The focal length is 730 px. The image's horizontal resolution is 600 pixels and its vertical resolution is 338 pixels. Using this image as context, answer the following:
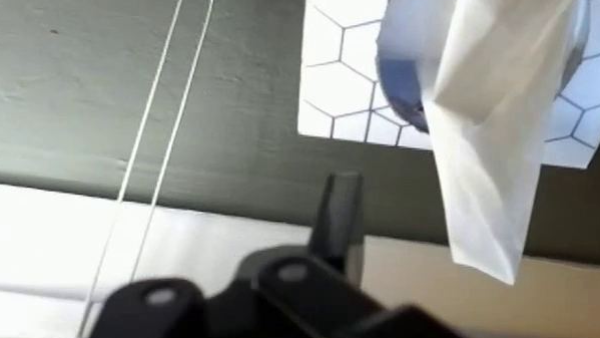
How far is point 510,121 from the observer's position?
0.193 metres

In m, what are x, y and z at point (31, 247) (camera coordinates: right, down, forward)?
(-0.109, 0.032, 0.328)

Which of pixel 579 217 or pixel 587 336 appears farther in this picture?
pixel 579 217

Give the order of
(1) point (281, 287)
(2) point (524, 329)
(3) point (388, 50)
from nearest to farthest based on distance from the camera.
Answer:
(1) point (281, 287) → (3) point (388, 50) → (2) point (524, 329)

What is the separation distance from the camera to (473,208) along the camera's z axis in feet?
0.647

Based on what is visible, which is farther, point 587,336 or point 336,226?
point 587,336

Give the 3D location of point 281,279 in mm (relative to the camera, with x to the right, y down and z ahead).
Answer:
(-2, 17, 116)

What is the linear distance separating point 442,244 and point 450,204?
0.180 meters

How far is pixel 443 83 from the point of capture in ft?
0.632

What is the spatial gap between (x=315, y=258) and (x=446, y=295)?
0.766 ft

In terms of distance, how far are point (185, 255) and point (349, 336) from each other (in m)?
0.248

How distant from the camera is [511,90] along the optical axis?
195 millimetres

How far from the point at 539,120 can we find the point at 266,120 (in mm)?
235

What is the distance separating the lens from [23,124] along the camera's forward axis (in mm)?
407

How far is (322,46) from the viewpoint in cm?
24.0

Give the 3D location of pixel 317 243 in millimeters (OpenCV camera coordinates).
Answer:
(3, 13, 130)

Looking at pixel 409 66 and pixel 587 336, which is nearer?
pixel 409 66

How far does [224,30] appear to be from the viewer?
1.472 ft

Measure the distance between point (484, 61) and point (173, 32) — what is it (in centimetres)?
28.6

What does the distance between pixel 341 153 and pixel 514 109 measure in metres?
0.215

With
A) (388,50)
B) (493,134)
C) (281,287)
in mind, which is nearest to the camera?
(281,287)

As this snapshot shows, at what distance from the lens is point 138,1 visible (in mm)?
457

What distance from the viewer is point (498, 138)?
192mm
